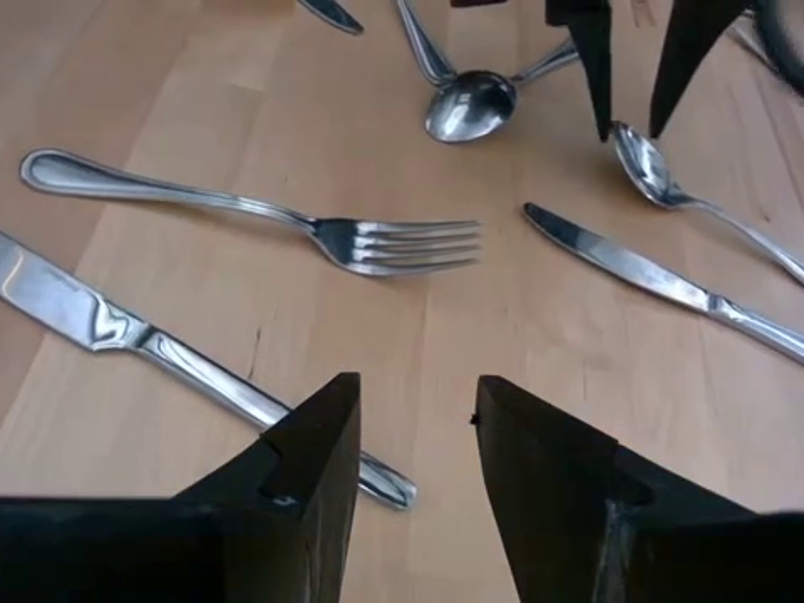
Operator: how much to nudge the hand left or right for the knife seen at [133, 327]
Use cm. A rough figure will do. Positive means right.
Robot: -9
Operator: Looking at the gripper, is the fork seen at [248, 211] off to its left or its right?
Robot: left
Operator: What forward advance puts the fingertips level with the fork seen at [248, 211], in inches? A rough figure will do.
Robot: 5
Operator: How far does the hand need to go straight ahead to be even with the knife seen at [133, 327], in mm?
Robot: 87
